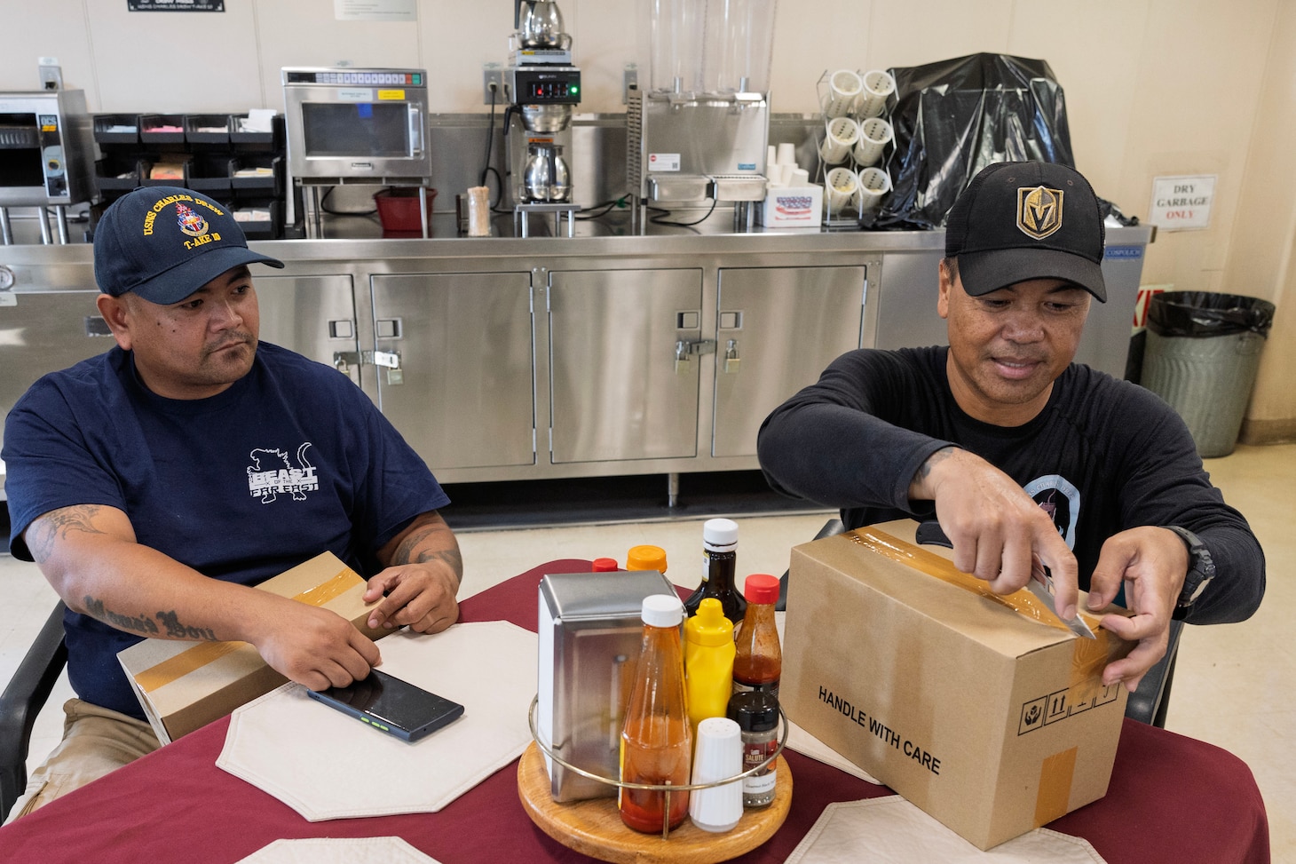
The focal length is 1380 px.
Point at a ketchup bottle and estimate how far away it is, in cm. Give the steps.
Location: (656, 724)
Edges: (651, 833), (664, 594)
Span in pixels = √((664 − 651)² + (833 − 594)²) = 239 px
Actual span ≈ 19.1 cm
Distance = focal length × actual span ÷ span in pixels = 1380 × 19.1 ÷ 239 = 110.3 cm
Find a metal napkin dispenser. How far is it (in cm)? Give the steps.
Location: (588, 671)
Edges: (569, 801), (603, 573)
Span in pixels = √((603 − 569)² + (801 − 573)²) = 231 px
Actual span ≈ 18.9 cm
Distance = focal length × actual span ÷ span in pixels = 1380 × 18.9 ÷ 231 = 112.9 cm
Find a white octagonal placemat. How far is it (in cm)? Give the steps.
Location: (385, 762)
Edges: (240, 777), (533, 681)
Span in pixels = √((533 − 240)² + (777 − 681)²) = 308 px
Actual span ≈ 28.8 cm
Distance = focal length × actual span ÷ span in pixels = 1380 × 28.8 ÷ 308 = 129.0 cm
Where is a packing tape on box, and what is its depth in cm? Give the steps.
Location: (1015, 601)
Edges: (859, 528), (1110, 661)
Span in pixels = √((1110 − 859)² + (661 − 528)²) = 284 px
Actual span ≈ 24.5 cm
Distance = focal length × actual span ÷ span in pixels = 1380 × 24.5 ÷ 284 = 119.0 cm
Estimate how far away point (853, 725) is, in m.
1.253
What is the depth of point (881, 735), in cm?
122.5
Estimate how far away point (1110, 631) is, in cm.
117.1
